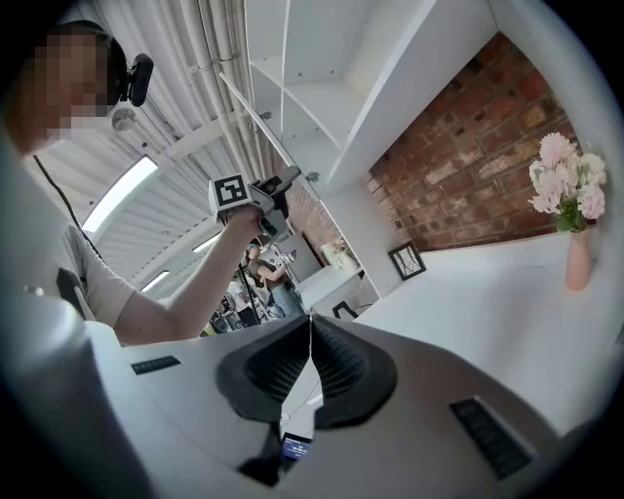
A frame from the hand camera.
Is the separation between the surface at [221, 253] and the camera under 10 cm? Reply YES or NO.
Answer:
NO
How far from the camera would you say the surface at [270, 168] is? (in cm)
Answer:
219.5 cm
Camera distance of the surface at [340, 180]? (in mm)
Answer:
512 mm
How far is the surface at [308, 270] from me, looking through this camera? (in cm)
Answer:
263.8 cm
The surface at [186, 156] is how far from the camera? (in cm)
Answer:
136.7 cm
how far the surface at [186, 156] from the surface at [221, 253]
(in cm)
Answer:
215.2 cm
